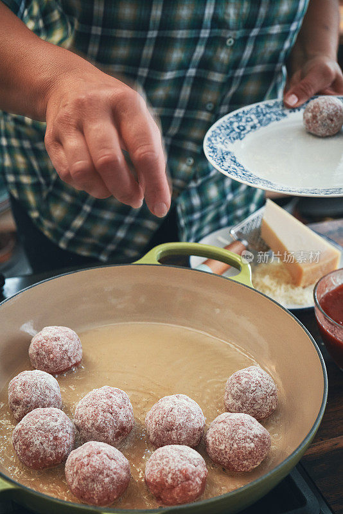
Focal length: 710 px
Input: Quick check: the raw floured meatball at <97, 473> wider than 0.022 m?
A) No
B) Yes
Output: B
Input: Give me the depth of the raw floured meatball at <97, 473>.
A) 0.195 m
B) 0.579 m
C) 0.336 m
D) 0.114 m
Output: B
